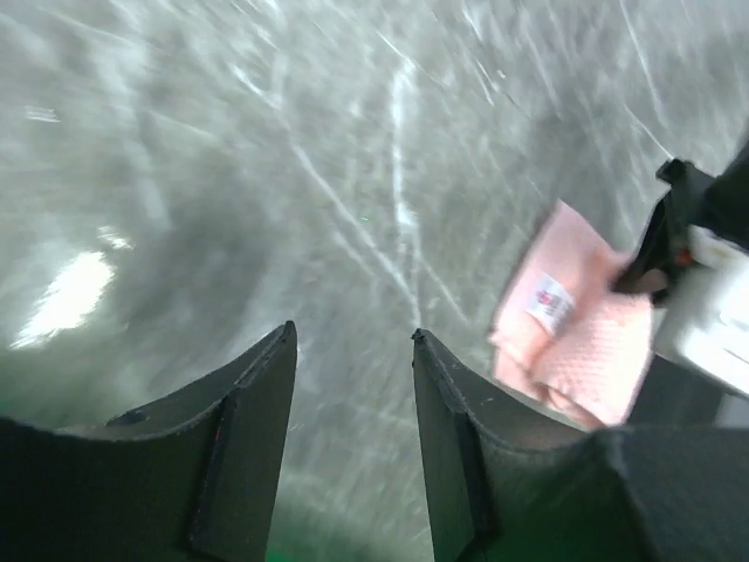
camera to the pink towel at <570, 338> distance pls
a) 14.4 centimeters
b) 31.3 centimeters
b) 31.3 centimeters
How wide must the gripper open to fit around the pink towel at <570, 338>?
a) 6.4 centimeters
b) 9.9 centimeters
b) 9.9 centimeters
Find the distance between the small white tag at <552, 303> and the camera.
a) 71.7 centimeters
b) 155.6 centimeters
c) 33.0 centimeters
c) 33.0 centimeters
